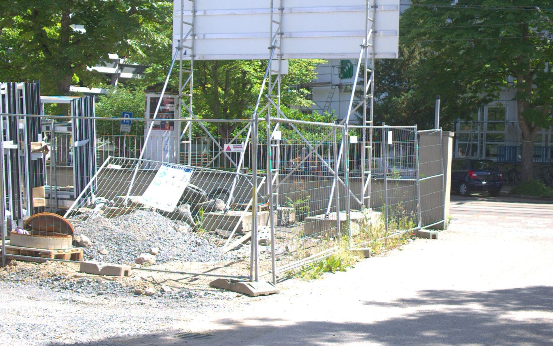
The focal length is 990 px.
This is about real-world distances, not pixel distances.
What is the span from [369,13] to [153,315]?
11.4 m

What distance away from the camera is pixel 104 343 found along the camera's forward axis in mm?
8560

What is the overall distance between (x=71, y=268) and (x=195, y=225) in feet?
19.7

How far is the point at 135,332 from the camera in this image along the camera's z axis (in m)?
8.78

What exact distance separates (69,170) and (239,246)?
8063 mm

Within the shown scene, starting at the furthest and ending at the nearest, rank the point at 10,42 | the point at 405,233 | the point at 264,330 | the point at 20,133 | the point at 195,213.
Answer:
the point at 10,42 → the point at 195,213 → the point at 405,233 → the point at 20,133 → the point at 264,330

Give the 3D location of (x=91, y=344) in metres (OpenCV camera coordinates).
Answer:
(-1.56, 1.48, 8.38)

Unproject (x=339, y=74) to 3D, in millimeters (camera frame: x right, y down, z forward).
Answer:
(3794, -5546, 57834)

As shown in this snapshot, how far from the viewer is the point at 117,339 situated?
854cm

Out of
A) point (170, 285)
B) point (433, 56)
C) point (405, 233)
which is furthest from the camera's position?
point (433, 56)

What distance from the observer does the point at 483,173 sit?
37.8 meters

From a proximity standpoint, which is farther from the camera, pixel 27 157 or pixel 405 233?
pixel 405 233

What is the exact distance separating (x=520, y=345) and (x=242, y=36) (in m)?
13.4

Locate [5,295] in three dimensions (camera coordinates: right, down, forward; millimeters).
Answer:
(-2928, 1356, 10714)

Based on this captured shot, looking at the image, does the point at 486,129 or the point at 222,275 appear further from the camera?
the point at 486,129

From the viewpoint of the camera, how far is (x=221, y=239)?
17436 millimetres

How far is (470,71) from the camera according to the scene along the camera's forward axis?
40052mm

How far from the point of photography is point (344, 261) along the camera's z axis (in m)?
13.7

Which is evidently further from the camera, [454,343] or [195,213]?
[195,213]

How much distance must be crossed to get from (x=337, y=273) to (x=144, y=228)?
3229 mm

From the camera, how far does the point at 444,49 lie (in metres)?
39.3

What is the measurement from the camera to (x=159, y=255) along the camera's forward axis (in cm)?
1352

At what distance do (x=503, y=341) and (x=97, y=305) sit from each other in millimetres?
4176
